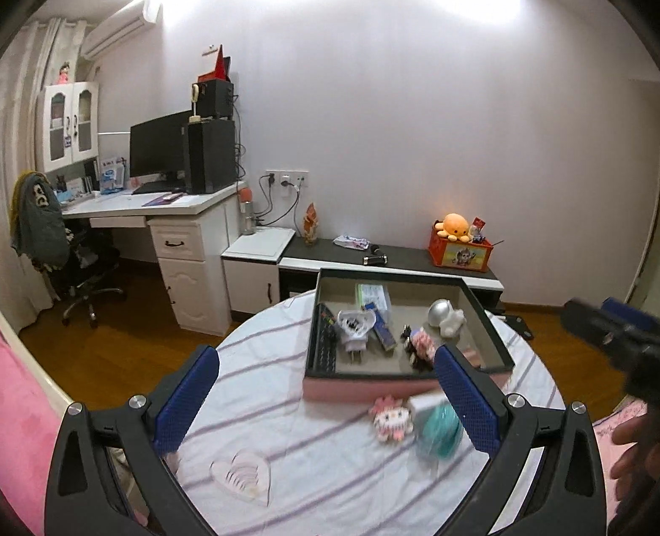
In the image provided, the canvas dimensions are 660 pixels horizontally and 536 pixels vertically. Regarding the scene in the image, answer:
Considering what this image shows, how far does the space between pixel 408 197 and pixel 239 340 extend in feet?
4.154

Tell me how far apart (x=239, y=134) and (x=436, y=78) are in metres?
1.148

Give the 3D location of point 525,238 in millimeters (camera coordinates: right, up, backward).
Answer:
(1310, 198, -1377)

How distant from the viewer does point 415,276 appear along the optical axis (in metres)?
0.470

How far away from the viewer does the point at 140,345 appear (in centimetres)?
113.3

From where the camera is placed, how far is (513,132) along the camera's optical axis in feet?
3.600

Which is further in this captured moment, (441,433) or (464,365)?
(441,433)

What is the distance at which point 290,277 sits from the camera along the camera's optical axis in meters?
1.260

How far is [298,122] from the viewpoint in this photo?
1.238 m

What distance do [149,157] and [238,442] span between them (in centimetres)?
166.4

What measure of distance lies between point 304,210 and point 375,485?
1.406 metres

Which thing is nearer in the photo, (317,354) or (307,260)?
(317,354)

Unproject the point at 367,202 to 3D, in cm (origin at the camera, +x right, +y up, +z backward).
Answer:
(20.9, 36.6, -141.5)

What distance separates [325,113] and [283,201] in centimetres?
55.6

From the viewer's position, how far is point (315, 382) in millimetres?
272

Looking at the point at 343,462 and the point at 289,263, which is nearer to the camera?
the point at 343,462

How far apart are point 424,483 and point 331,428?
0.415 ft

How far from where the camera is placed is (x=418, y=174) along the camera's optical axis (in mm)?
1310

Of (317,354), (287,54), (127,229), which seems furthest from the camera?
(127,229)

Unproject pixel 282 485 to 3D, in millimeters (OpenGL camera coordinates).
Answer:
(-46, -216, -188)

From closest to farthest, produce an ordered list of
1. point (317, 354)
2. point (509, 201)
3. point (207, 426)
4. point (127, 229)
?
point (207, 426) < point (317, 354) < point (509, 201) < point (127, 229)

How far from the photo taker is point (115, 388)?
84.7 cm

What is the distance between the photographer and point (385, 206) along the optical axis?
141.6 centimetres
